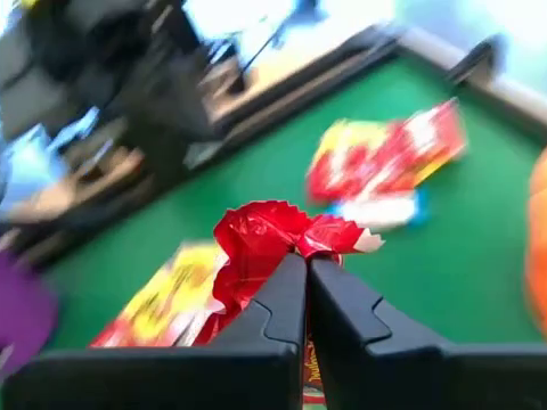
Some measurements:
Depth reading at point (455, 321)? 307 millimetres
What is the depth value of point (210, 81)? 320 millimetres
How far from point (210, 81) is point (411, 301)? 263 millimetres
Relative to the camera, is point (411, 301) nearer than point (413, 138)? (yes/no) yes
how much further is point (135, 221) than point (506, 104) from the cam 112 millimetres
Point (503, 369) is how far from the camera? 34 millimetres
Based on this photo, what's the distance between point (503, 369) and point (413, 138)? 402 millimetres
